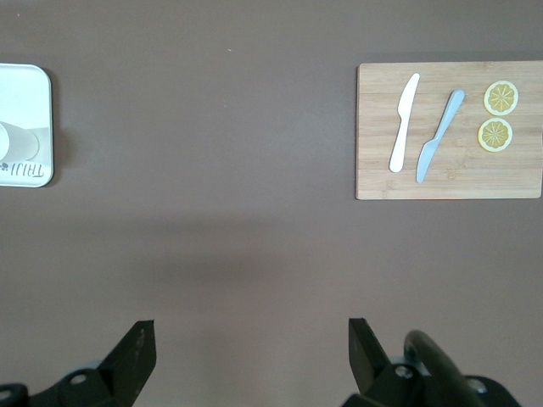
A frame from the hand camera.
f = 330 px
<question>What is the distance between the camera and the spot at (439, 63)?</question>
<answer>0.568 metres</answer>
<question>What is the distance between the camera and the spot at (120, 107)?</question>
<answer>0.598 metres</answer>
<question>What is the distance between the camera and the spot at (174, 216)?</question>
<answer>0.616 metres</answer>
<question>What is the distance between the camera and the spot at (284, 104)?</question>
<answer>0.591 metres</answer>
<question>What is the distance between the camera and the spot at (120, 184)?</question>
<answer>0.613 metres</answer>
